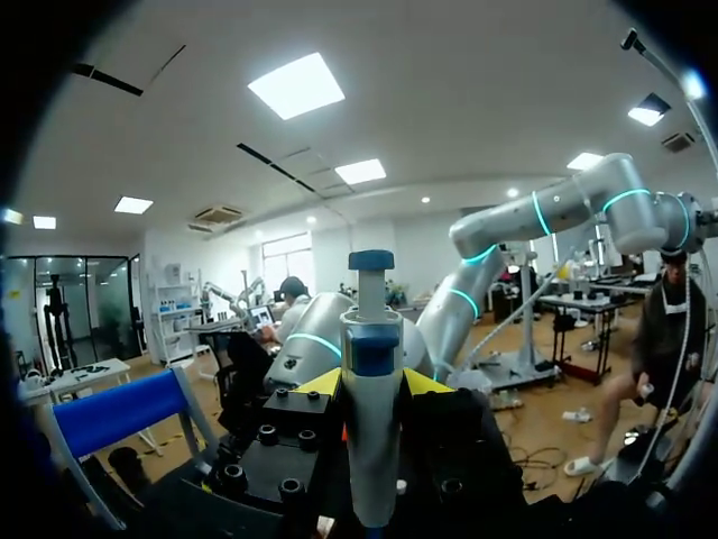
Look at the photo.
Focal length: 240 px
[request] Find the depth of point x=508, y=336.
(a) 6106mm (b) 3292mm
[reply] (b)
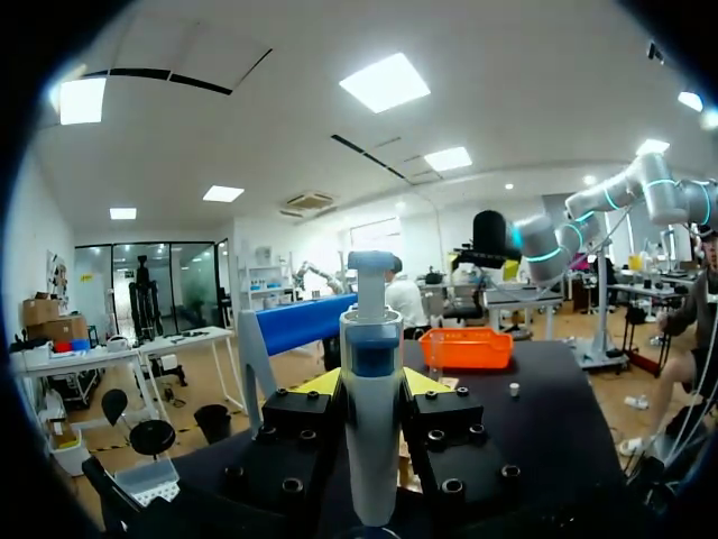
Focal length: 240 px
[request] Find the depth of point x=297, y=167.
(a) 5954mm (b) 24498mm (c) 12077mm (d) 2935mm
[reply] (d)
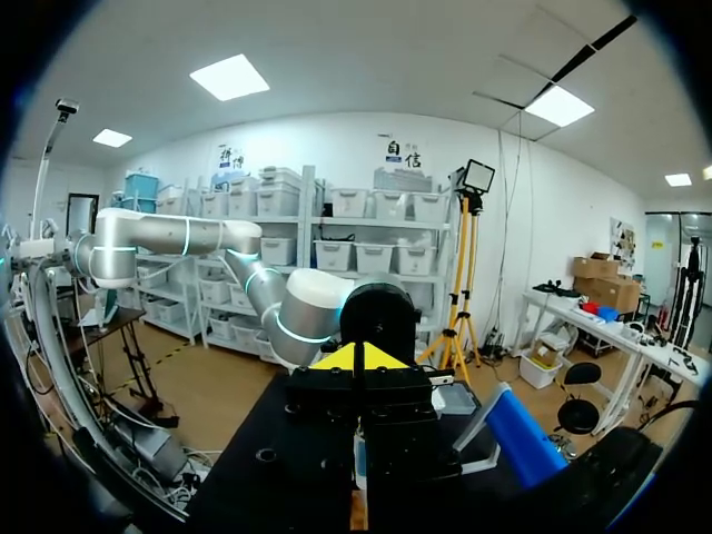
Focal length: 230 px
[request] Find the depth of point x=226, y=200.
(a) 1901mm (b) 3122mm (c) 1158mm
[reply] (a)
